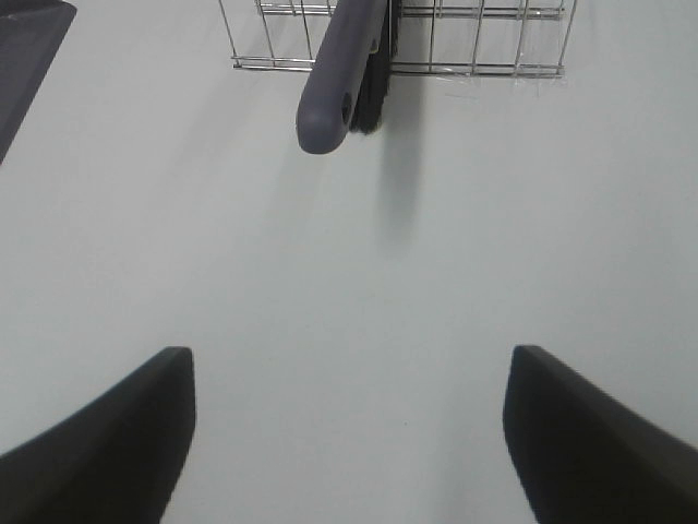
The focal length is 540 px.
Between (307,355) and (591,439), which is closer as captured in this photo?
(591,439)

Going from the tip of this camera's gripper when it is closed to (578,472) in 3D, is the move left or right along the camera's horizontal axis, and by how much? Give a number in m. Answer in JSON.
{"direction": "right", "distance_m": 0.037}

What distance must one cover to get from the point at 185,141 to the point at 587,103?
0.34 m

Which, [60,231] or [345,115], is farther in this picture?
[60,231]

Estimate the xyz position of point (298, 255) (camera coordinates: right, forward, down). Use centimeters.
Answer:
(-3.9, 41.2, 1.0)

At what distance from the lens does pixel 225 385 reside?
0.37m

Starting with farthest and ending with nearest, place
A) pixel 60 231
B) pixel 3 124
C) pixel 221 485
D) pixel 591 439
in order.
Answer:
1. pixel 3 124
2. pixel 60 231
3. pixel 221 485
4. pixel 591 439

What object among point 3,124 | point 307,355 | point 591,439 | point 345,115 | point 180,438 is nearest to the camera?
point 591,439

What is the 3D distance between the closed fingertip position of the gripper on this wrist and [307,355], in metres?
0.26

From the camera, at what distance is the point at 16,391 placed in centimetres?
37.9

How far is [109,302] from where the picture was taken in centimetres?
40.6

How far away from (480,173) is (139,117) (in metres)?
0.31

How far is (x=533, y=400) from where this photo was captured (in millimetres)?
105

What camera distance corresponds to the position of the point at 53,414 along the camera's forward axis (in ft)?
1.21

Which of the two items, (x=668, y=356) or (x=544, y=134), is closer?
(x=668, y=356)

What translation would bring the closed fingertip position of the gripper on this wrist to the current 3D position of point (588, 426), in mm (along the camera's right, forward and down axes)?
(37, -34, -3)

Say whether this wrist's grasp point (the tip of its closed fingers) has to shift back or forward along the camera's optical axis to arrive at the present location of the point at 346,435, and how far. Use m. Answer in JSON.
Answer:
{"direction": "forward", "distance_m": 0.224}

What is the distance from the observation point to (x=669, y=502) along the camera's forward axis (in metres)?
0.07

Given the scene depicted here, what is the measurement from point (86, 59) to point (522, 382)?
56.3 centimetres

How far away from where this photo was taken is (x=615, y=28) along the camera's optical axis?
1.652 ft

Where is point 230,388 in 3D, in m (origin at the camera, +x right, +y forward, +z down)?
(-0.079, 0.366, 0.097)

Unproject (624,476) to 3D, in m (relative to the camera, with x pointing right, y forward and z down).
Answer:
(0.038, 0.076, 0.032)

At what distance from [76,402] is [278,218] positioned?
189 mm

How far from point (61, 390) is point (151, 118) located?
0.24 metres

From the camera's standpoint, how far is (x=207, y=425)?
35.5cm

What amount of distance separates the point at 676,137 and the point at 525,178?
4.97 inches

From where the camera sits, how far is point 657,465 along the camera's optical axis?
74 millimetres
